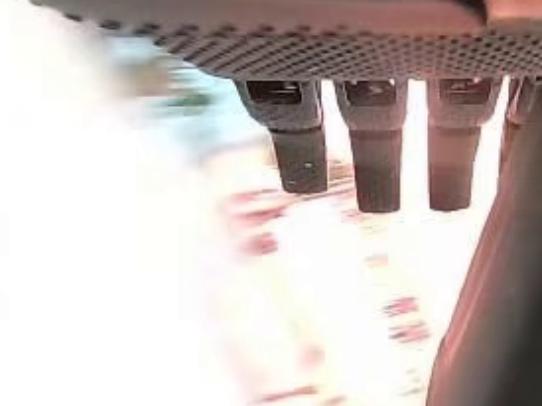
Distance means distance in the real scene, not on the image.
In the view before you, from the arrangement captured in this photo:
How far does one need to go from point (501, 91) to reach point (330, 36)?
0.065 meters

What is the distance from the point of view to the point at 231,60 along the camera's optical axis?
0.285 feet

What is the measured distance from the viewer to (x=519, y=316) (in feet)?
0.195

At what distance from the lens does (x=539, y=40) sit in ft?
0.227

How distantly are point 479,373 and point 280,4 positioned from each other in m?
0.047

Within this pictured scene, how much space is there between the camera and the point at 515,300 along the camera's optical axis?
0.060 meters

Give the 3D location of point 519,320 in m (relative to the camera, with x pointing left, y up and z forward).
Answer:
(-0.026, -0.013, 0.060)

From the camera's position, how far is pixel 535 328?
2.28 inches

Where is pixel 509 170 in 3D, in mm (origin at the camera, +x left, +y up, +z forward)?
(-27, 4, 64)

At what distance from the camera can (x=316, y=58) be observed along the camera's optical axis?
0.271 feet

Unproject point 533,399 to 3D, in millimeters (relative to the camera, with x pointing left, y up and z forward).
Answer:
(-29, -22, 62)

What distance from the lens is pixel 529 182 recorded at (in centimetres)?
5.8

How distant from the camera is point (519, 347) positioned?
0.198 ft

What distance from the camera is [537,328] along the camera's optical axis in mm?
58
